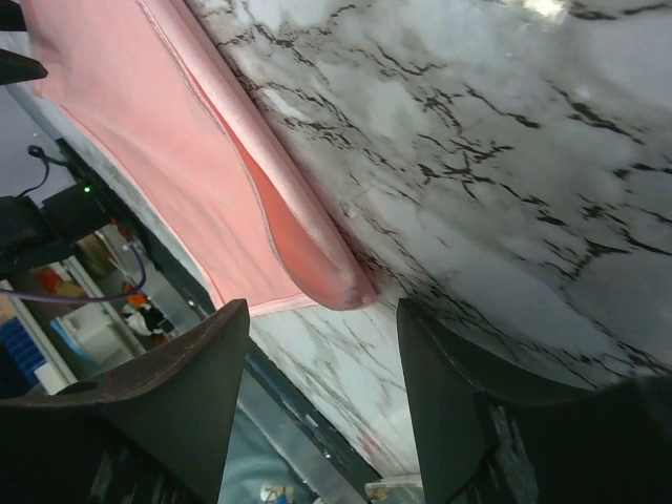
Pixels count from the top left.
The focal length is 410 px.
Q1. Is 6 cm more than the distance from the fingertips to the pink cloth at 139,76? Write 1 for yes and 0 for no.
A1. 0

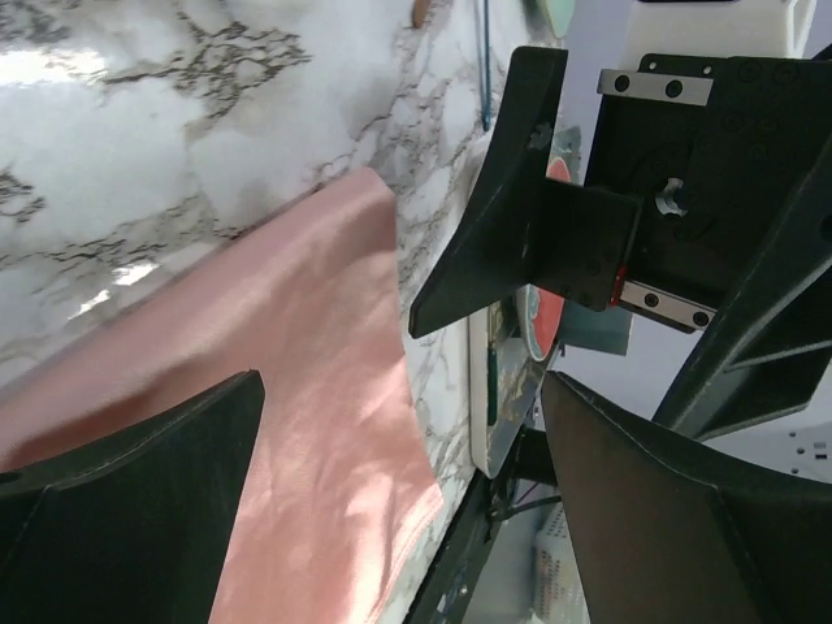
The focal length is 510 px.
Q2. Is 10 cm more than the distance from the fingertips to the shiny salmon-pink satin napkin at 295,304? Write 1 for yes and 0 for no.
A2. 1

